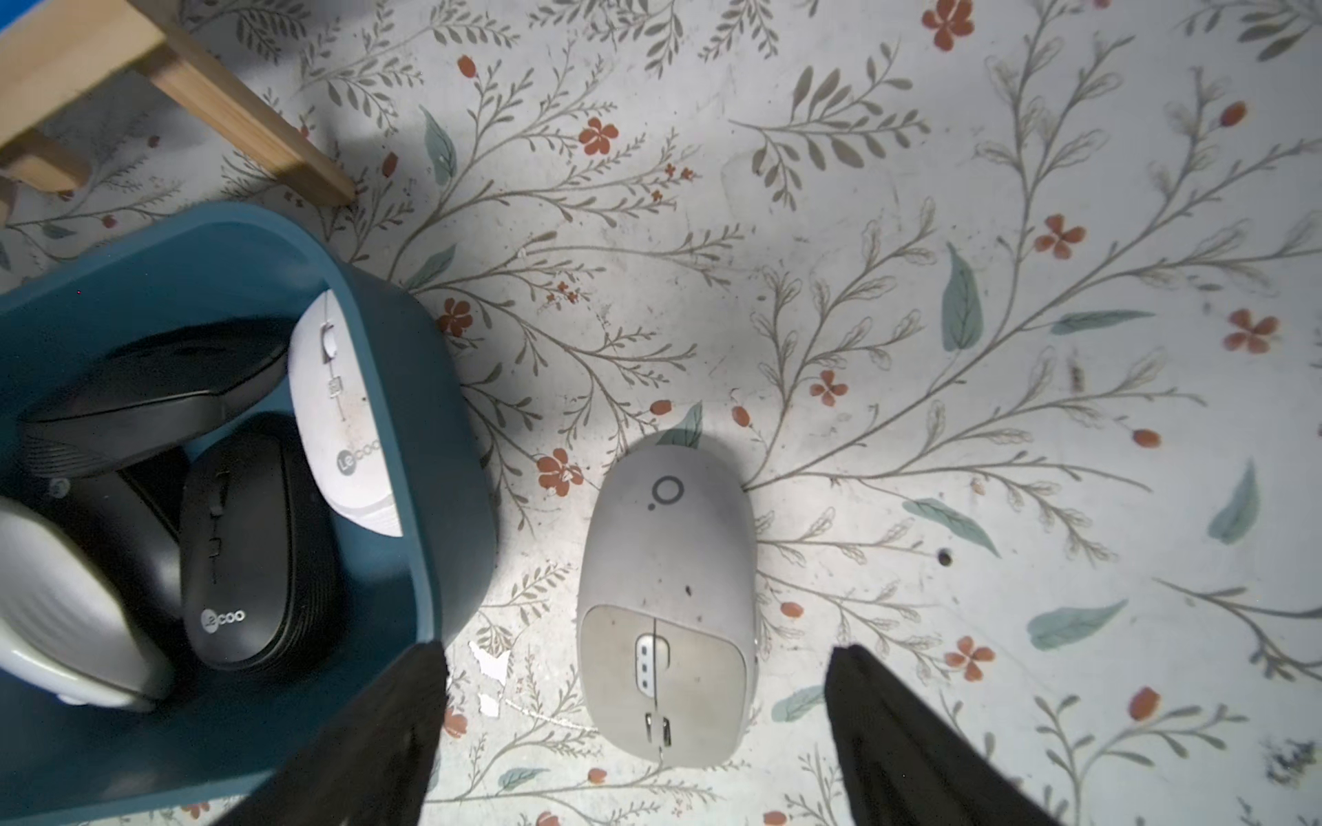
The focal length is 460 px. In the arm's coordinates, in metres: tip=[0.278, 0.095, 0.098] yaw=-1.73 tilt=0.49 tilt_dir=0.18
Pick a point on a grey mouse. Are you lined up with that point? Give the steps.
Grey mouse: at (669, 615)
Spot straight below the gripper: (674, 575)
Error right in the image ≈ -0.001 m
Error up in the image ≈ -0.011 m
Image right, in the arm's axes = (cos(yaw), sin(yaw)) = (cos(-1.73), sin(-1.73)) = (-0.159, -0.987)
Image up, in the arm's axes = (-sin(yaw), cos(yaw)) = (0.987, -0.159)
Move = error right × image right + error up × image up = -0.001 × (-0.159, -0.987) + (-0.011) × (0.987, -0.159) = (-0.011, 0.003) m
Goal = tip + move = (0.278, 0.095) + (-0.011, 0.003) = (0.267, 0.098) m
Distance to move = √((-0.011)² + 0.003²) = 0.011 m
Lined up (within 0.02 m)? 0.011 < 0.02, so yes
